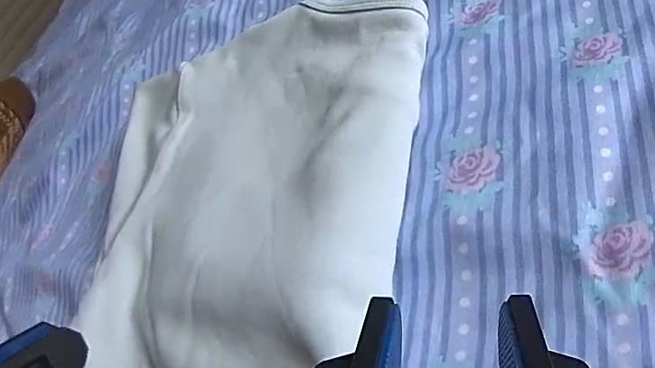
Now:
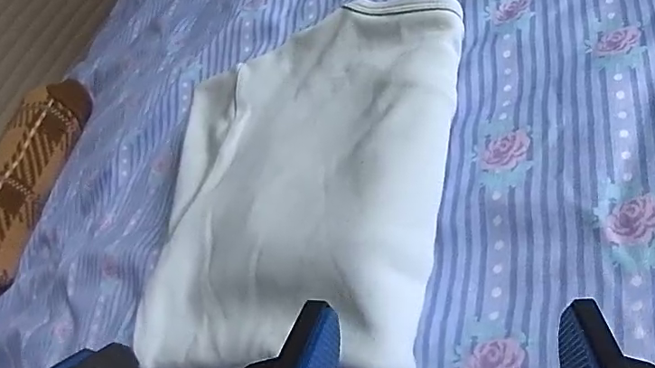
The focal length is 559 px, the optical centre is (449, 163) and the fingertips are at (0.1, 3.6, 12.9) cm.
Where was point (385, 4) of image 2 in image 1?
[342, 2]
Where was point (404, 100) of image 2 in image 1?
[362, 108]
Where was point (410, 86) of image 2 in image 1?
[368, 92]
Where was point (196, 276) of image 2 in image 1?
[136, 297]
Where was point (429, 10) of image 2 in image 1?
[390, 8]
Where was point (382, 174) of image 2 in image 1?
[336, 192]
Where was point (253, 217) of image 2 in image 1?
[193, 235]
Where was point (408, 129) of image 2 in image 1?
[365, 141]
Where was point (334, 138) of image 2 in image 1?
[284, 149]
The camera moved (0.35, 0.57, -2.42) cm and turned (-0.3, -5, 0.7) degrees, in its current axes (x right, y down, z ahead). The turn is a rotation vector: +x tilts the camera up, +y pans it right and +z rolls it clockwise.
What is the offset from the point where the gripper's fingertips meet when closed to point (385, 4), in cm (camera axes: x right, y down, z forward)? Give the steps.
In image 1: (342, 2)
Lens distortion: small
Without the rotation = (342, 2) rotated by (0.3, 5, -0.7) degrees = (390, 2)
Parallax in x = 390 − 385 = 5 px, too small to triangulate
Depth by eye ≈ 28.3 cm
Right of the camera ≈ -3.3 cm
Down from the camera ≈ -8.3 cm
From the fingertips = (right, down, depth) − fingertips = (-3.3, -8.3, 28.3) − (0.1, 3.6, 12.9) = (-3.4, -11.9, 15.4) cm
Between the fingers? no
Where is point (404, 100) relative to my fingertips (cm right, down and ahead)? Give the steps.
In image 1: (362, 108)
Lens distortion: small
Without the rotation = (362, 108) rotated by (0.3, 5, -0.7) degrees = (411, 106)
Parallax in x = 411 − 404 = 7 px, too small to triangulate
Depth by eye ≈ 23.8 cm
Right of the camera = (x − centre x) × depth ÷ focal length = (404 − 449) × 23.8 ÷ 559 = -1.9 cm
Down from the camera = (y − centre y) × depth ÷ focal length = (100 − 163) × 23.8 ÷ 559 = -2.7 cm
From the fingertips = (right, down, depth) − fingertips = (-1.9, -2.7, 23.8) − (0.1, 3.6, 12.9) = (-2.0, -6.3, 10.9) cm
Between the fingers? no
